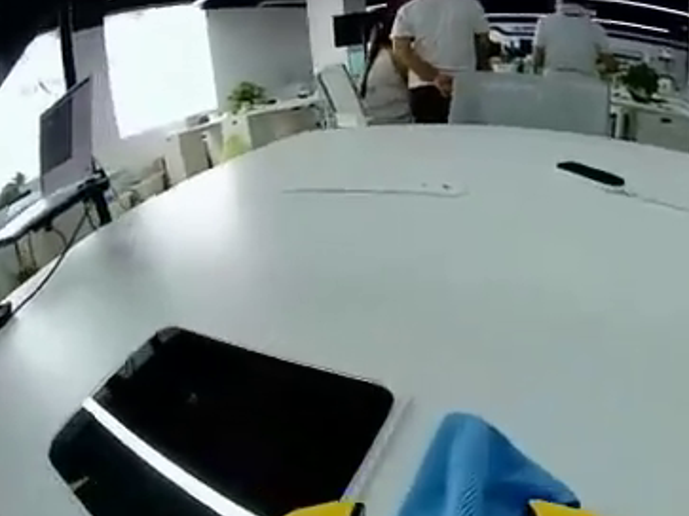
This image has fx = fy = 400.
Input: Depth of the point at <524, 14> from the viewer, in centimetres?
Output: 506.7 centimetres
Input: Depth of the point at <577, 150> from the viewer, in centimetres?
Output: 68.8 centimetres
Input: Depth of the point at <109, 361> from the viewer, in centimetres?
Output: 30.3 centimetres
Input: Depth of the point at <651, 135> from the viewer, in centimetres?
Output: 203.9 centimetres
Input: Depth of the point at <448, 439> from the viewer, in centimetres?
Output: 15.9 centimetres
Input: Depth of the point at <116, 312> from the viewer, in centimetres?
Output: 38.6 centimetres
